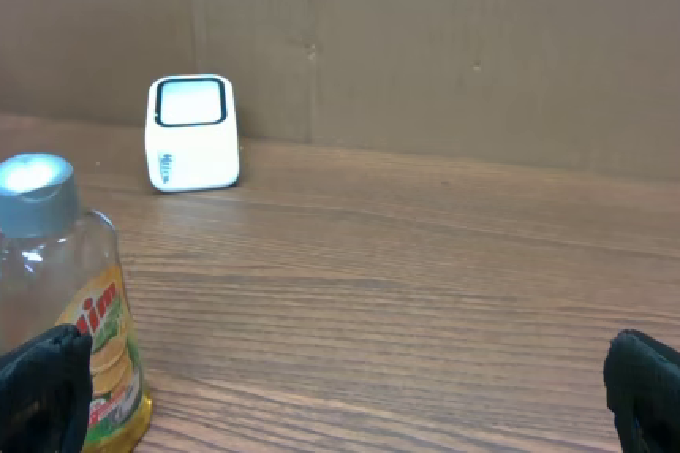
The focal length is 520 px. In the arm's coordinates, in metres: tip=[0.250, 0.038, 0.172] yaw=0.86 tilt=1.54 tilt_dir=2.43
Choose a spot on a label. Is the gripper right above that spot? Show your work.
Label: at (97, 311)
Going straight down, the gripper lands: below the picture
Gap right in the picture ≈ -0.117 m
Gap up in the picture ≈ 0.107 m
Picture right, in the arm's axes = (cos(yaw), sin(yaw)) = (cos(0.86), sin(0.86)) = (0.652, 0.758)
Picture up, in the arm's axes = (-sin(yaw), cos(yaw)) = (-0.758, 0.652)
Move = gap right · picture right + gap up · picture up = -0.117 · (0.652, 0.758) + 0.107 · (-0.758, 0.652) = (-0.157, -0.019) m
Target = tip + move = (0.250, 0.038) + (-0.157, -0.019) = (0.093, 0.019) m
Length of the move = √((-0.157)² + (-0.019)²) = 0.158 m
Lined up (within 0.02 m)? 0.158 ≥ 0.02, so no
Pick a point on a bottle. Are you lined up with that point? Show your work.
Bottle: at (54, 271)
Going straight down, the gripper lands: below the picture
Gap right in the picture ≈ -0.127 m
Gap up in the picture ≈ 0.102 m
Picture right, in the arm's axes = (cos(yaw), sin(yaw)) = (cos(0.86), sin(0.86)) = (0.652, 0.758)
Picture up, in the arm's axes = (-sin(yaw), cos(yaw)) = (-0.758, 0.652)
Move = gap right · picture right + gap up · picture up = -0.127 · (0.652, 0.758) + 0.102 · (-0.758, 0.652) = (-0.160, -0.030) m
Target = tip + move = (0.250, 0.038) + (-0.160, -0.030) = (0.090, 0.008) m
Length of the move = √((-0.160)² + (-0.030)²) = 0.163 m
Lined up (within 0.02 m)? 0.163 ≥ 0.02, so no
